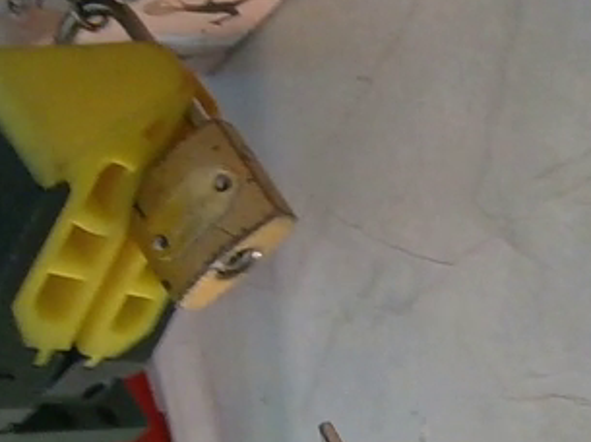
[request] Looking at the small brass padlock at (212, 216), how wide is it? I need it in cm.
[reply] 2.9 cm
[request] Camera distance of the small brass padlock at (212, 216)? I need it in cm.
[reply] 15.1 cm
